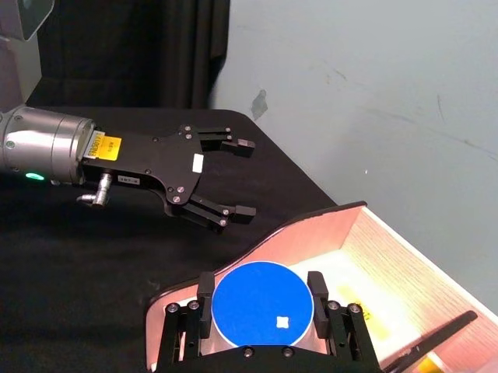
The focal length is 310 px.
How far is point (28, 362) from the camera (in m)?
0.241
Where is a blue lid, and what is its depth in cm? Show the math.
Position in the image: (261, 301)
Endpoints: (212, 305), (312, 302)
Size in the image = √((312 − 212)² + (305 − 302)²) = 100 px
Actual size ≈ 4.7 cm
Depth = focal length × actual size ÷ size in the image = 310 × 4.7 ÷ 100 = 14.6 cm
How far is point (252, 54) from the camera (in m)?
0.723
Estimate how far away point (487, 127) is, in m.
0.313
